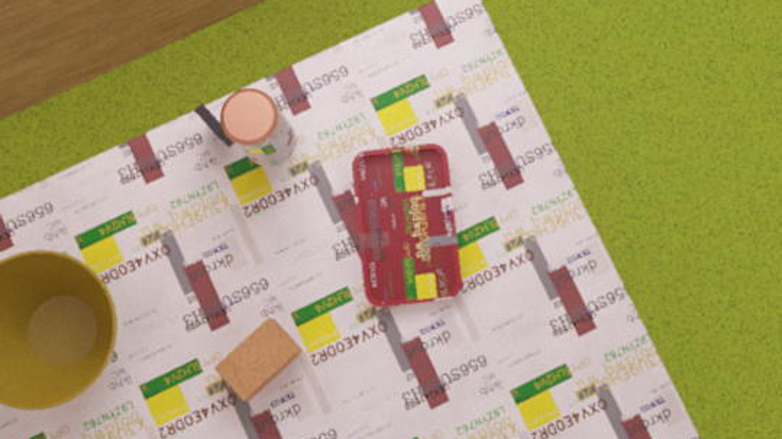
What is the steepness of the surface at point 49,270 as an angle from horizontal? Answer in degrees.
63 degrees
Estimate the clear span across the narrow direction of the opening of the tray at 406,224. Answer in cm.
8.6 cm
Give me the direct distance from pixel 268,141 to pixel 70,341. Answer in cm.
29.9 cm
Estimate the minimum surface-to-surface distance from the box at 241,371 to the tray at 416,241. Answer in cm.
8.1 cm
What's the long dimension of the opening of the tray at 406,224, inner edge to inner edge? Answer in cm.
14.7 cm
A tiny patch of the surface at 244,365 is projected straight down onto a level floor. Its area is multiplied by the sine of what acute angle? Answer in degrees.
90 degrees
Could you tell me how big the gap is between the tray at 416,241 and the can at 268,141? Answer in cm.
6.1 cm
